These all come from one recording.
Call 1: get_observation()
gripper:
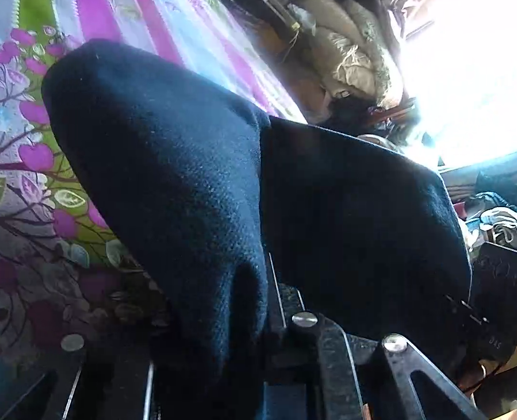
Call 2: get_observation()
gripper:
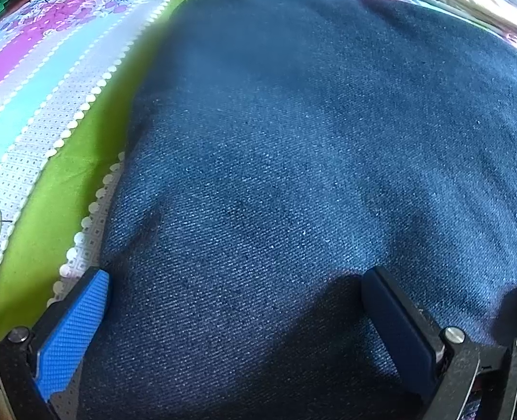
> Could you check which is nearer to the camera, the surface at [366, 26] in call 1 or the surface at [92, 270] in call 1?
Of the surface at [366, 26] in call 1 and the surface at [92, 270] in call 1, the lower depth value goes to the surface at [92, 270] in call 1.
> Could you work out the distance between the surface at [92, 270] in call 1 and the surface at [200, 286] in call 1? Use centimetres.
The Euclidean distance from the surface at [92, 270] in call 1 to the surface at [200, 286] in call 1 measures 11 cm.
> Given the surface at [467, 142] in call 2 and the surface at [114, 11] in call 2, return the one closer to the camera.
Looking at the surface at [467, 142] in call 2 and the surface at [114, 11] in call 2, what sits nearer the lens is the surface at [467, 142] in call 2.
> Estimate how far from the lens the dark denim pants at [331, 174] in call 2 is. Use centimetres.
The distance between the lens and the dark denim pants at [331, 174] in call 2 is 11 cm.
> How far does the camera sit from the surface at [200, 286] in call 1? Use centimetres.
The surface at [200, 286] in call 1 lies at roughly 8 cm from the camera.
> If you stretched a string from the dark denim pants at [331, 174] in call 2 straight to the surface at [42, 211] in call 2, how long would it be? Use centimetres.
The Euclidean distance from the dark denim pants at [331, 174] in call 2 to the surface at [42, 211] in call 2 measures 13 cm.
